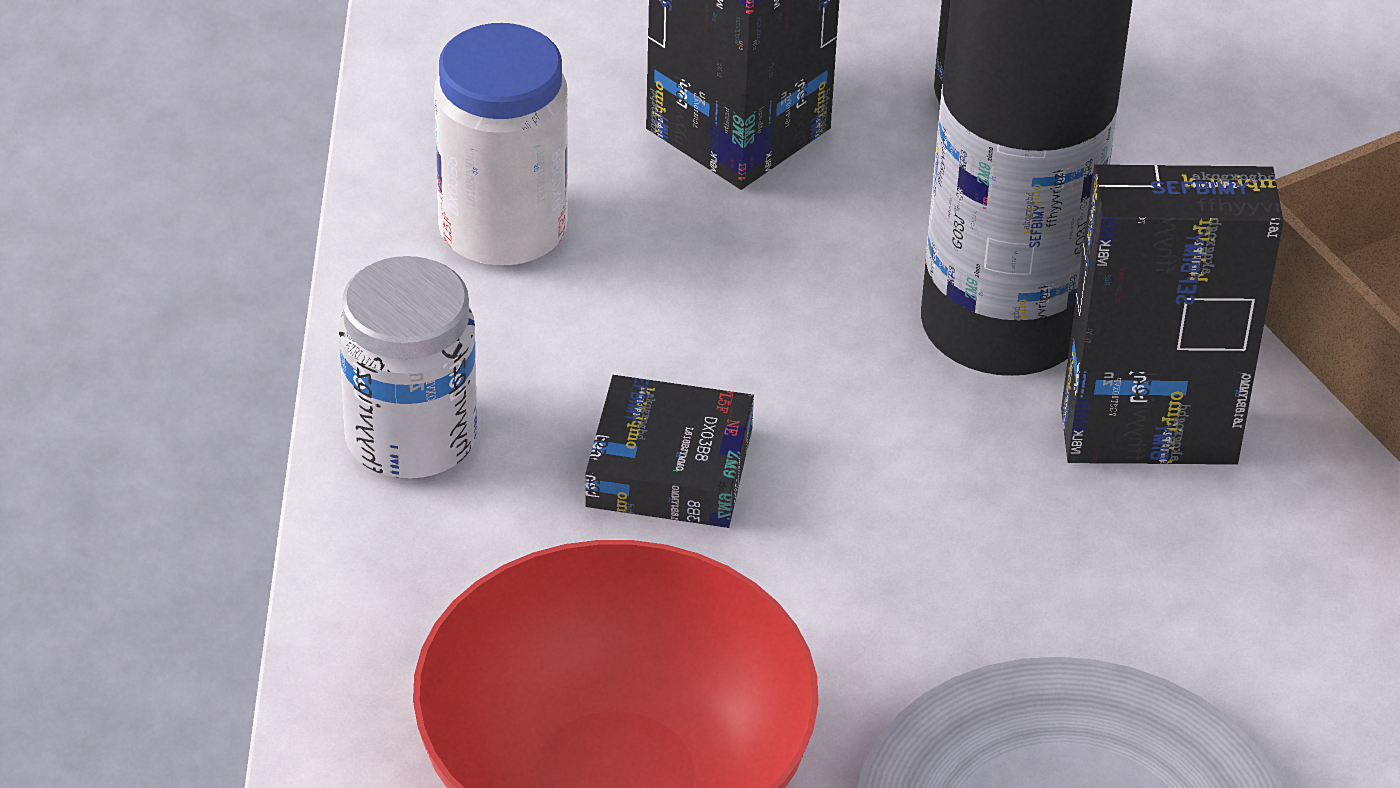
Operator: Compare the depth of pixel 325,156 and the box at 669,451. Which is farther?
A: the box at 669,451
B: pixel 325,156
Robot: B: pixel 325,156
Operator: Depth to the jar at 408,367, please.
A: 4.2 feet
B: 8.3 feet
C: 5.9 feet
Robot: C: 5.9 feet
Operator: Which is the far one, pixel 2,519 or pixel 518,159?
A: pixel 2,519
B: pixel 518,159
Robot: A: pixel 2,519
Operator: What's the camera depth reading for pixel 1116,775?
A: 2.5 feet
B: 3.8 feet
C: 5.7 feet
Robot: C: 5.7 feet
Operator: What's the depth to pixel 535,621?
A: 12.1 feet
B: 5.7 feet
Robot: B: 5.7 feet
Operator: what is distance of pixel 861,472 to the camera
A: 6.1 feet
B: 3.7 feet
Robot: A: 6.1 feet
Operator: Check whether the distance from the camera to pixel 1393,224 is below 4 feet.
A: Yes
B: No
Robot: B: No
